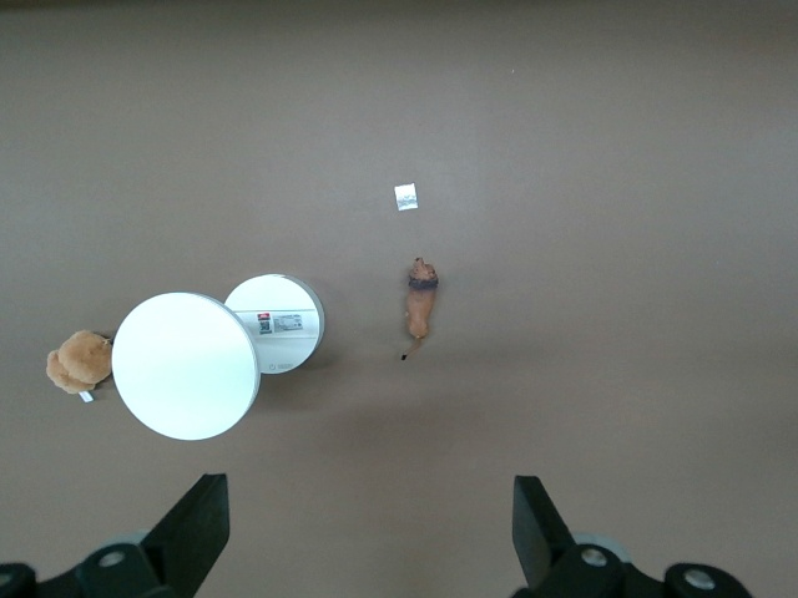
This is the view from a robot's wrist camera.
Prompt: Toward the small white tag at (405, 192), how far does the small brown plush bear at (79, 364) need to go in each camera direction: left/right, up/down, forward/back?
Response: 39.1 centimetres to the right / 20.8 centimetres up / 1.6 centimetres forward.

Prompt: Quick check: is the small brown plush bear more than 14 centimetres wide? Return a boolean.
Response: False

